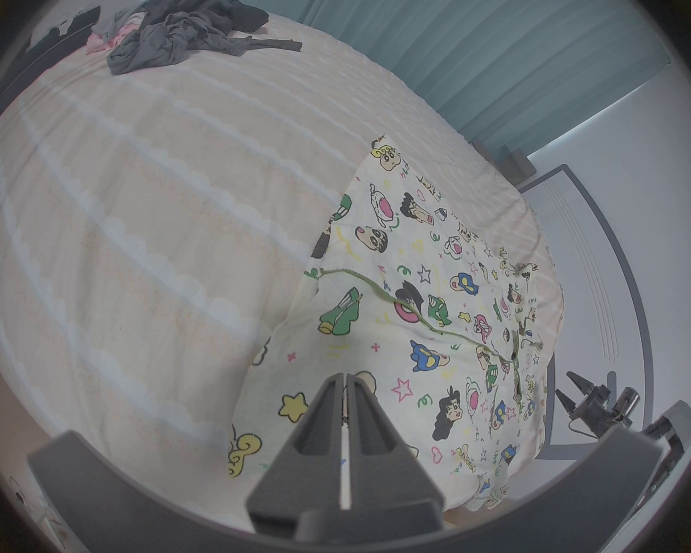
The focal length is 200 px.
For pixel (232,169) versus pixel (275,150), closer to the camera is pixel (232,169).
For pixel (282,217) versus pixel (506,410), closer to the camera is pixel (282,217).
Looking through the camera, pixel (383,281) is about 179 millimetres away.
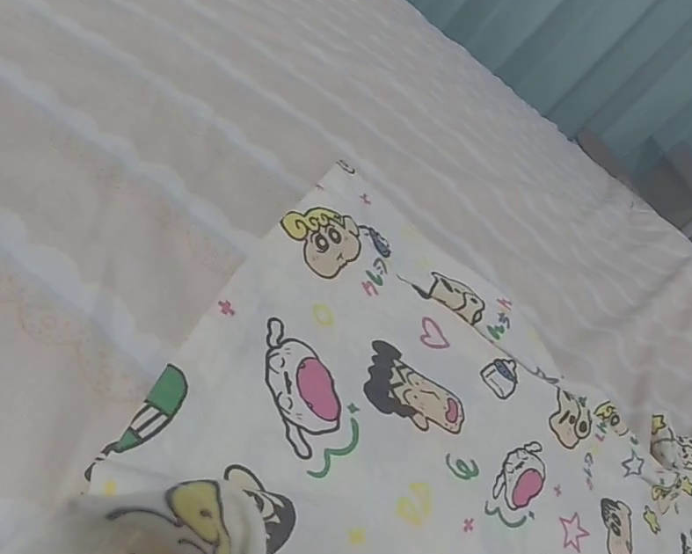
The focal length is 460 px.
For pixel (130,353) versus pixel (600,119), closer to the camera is pixel (130,353).
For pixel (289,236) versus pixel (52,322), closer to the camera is pixel (52,322).
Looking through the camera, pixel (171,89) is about 264 millimetres away.
